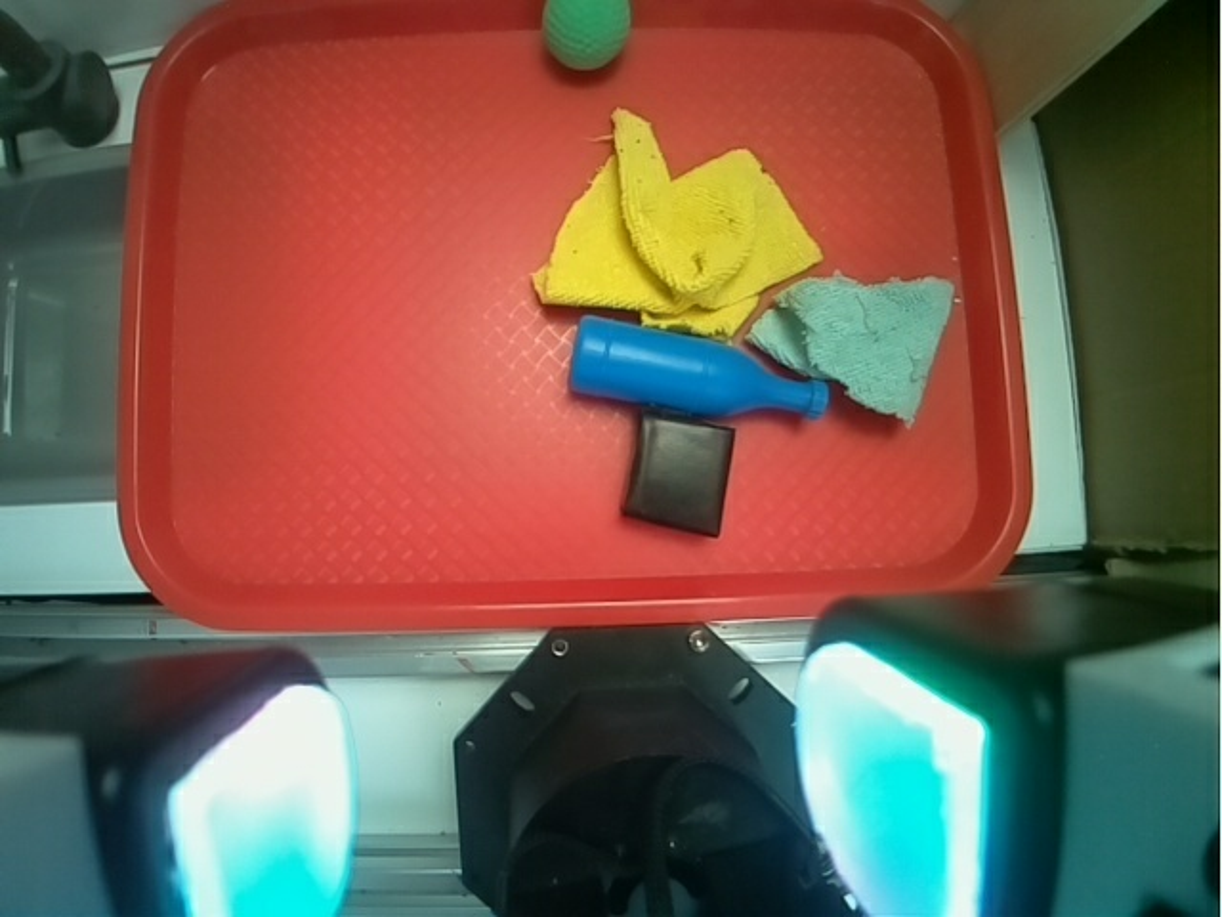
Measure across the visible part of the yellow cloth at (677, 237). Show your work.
Real size ≈ 10.6 cm
Endpoints: (575, 203), (791, 275)
Size in the image = √((791 - 575)² + (275 - 203)²) = 228 px
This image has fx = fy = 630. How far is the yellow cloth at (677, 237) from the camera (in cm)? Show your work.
Distance = focal length · real size / size in the image = 630 · 10.6 / 228 = 29.3 cm
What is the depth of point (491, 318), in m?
0.291
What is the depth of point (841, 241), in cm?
29.7
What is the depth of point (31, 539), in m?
0.284
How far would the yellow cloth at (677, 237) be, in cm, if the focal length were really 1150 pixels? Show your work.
Distance = focal length · real size / size in the image = 1150 · 10.6 / 228 = 53.5 cm
